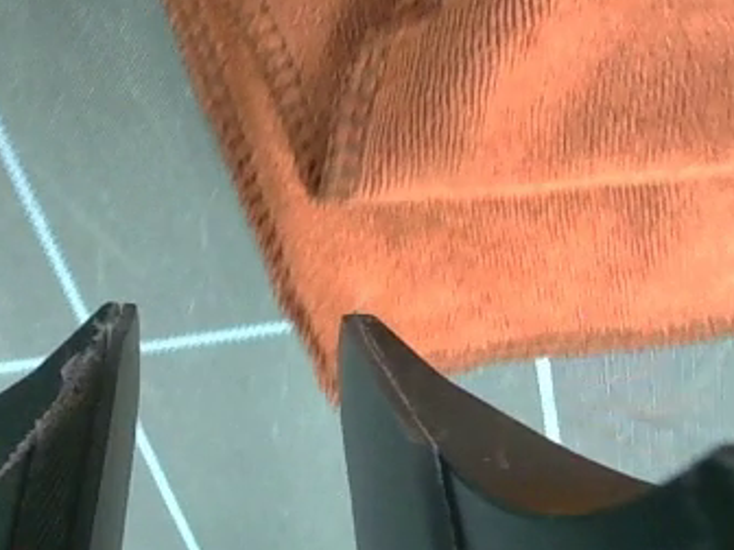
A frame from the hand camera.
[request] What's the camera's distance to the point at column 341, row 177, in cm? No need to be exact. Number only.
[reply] 16
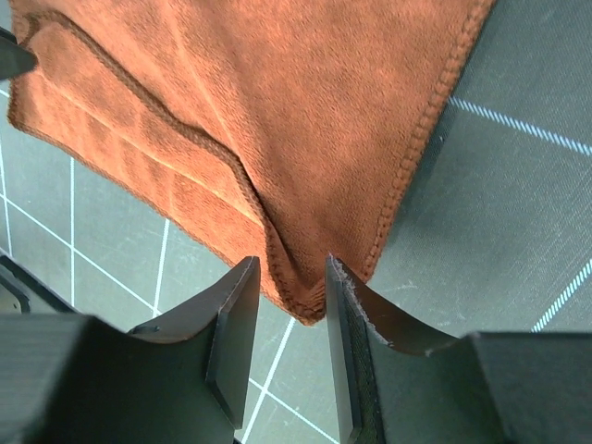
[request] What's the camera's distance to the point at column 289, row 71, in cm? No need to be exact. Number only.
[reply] 16
